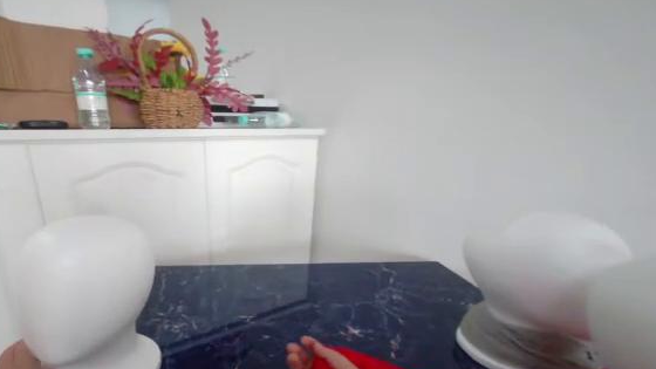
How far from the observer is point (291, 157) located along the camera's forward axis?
3.753ft

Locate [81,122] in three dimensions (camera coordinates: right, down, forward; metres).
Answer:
(-0.556, -0.190, 0.755)

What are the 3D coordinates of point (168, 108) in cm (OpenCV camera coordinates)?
(-36.3, -22.8, 80.0)

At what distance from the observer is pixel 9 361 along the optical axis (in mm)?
352

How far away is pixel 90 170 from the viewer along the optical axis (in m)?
0.729

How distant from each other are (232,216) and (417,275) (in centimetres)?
52.7

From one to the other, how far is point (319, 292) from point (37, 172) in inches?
26.52

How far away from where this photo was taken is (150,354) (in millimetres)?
449

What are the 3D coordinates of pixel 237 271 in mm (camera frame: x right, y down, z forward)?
(-218, 272, 833)

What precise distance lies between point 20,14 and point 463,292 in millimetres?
1204

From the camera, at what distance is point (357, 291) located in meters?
0.779

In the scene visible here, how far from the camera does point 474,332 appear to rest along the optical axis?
59.2cm

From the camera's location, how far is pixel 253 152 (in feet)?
3.389

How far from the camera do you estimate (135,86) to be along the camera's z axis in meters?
0.814

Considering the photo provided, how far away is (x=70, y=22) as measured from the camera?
75.0cm
